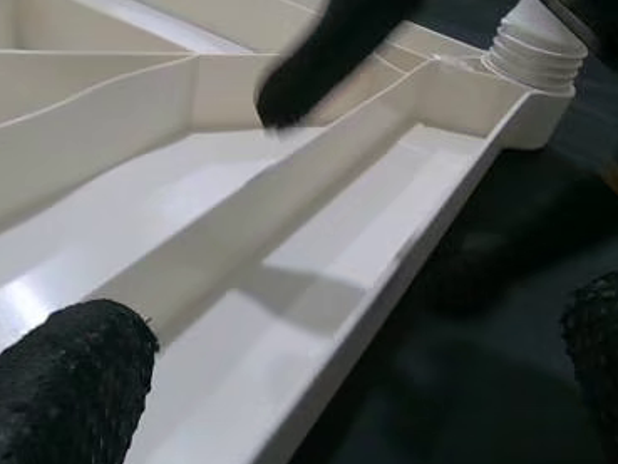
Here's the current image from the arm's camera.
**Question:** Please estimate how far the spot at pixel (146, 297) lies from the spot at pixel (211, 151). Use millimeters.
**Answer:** 115 millimeters

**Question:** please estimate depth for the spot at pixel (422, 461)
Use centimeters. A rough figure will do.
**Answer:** 19 centimeters

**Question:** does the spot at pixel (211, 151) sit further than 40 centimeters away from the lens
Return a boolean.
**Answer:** False

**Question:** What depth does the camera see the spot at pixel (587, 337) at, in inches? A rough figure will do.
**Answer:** 4 inches

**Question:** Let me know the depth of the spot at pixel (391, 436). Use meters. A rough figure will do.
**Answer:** 0.19 meters

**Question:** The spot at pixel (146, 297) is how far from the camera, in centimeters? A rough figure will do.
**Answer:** 18 centimeters

